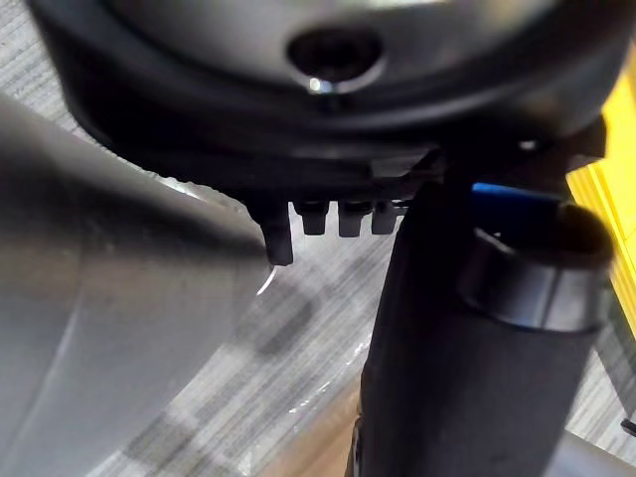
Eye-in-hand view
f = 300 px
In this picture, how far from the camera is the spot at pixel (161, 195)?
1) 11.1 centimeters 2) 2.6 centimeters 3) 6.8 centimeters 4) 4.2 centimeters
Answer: 3
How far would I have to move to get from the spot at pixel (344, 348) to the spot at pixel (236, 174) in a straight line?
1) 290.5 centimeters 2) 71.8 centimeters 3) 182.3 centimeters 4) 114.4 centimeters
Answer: 2
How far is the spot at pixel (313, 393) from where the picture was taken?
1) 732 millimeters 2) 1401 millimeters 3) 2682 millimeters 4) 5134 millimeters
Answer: 1
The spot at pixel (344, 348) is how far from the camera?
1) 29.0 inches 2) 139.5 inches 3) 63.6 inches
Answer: 1
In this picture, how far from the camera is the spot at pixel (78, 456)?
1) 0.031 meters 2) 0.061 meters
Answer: 2
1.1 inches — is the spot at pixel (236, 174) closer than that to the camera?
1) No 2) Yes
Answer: 1
